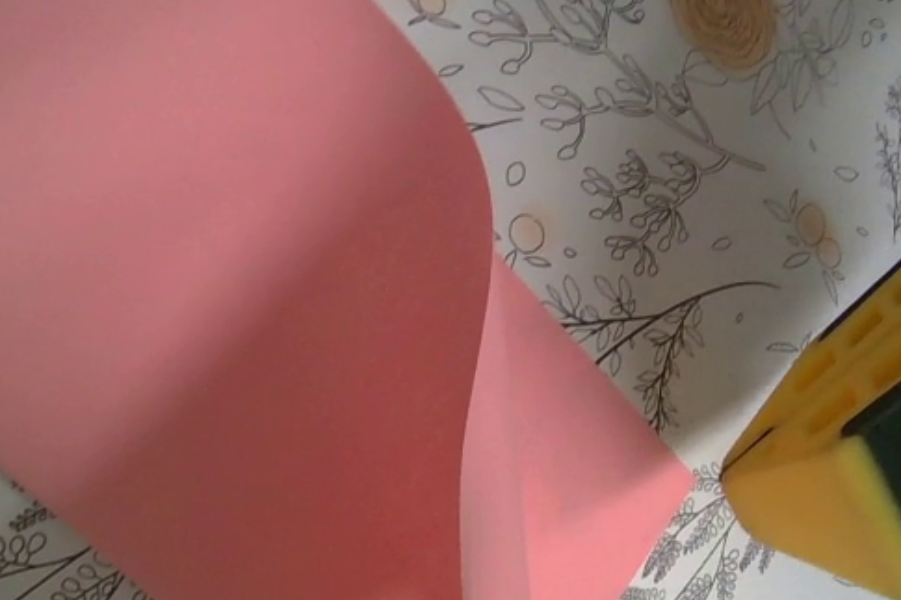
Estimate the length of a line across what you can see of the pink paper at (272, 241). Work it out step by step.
Real span ≈ 11.4 cm
Edge pixels: (53, 507), (420, 62)
Span in the image = √((420 - 53)² + (507 - 62)²) = 577 px
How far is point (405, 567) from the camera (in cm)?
14.2
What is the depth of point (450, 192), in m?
0.155
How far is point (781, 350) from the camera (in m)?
0.193
